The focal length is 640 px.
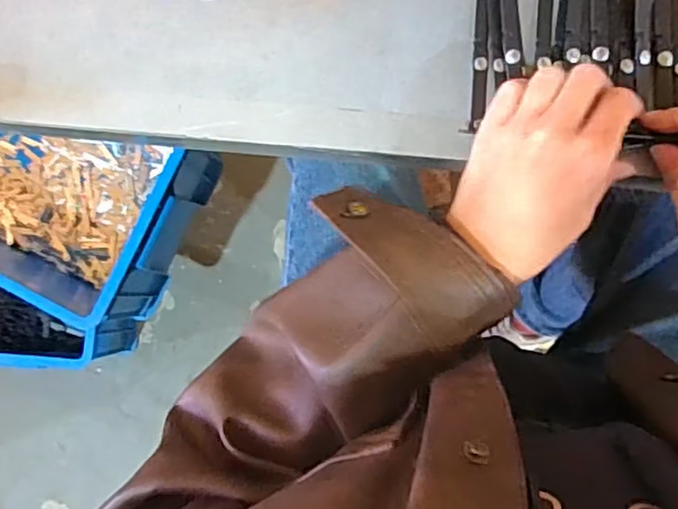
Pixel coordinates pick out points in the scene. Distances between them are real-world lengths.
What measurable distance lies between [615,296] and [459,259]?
1.188ft

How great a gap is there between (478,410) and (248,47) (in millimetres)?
256

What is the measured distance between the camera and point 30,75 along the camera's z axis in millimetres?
399

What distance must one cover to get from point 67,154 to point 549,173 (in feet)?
2.938

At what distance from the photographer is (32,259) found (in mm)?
990

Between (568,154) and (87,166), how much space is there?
34.58 inches

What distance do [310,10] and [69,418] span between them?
1121 millimetres

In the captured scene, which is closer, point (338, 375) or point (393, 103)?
point (338, 375)

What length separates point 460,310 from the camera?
30.9cm

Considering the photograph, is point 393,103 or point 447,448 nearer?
point 447,448

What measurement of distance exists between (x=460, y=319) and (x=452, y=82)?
0.153 metres

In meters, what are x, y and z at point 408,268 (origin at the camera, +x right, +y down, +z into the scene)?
(0.032, 0.006, 0.307)

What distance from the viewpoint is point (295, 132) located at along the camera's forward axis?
390mm

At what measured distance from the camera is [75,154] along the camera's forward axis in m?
1.014

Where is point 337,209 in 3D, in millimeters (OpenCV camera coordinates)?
(-2, -23, 318)

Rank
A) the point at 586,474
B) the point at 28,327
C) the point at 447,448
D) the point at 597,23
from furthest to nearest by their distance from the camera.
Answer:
the point at 28,327 → the point at 597,23 → the point at 586,474 → the point at 447,448

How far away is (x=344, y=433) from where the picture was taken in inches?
12.83

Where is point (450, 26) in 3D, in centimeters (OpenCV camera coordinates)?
(6.6, -13.6, 38.6)

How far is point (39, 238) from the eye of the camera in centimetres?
100.7

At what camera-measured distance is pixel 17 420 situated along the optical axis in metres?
1.257

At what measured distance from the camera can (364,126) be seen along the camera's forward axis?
0.387 metres

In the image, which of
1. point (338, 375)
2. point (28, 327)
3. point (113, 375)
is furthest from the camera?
point (113, 375)

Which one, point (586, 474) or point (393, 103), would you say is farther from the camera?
point (393, 103)
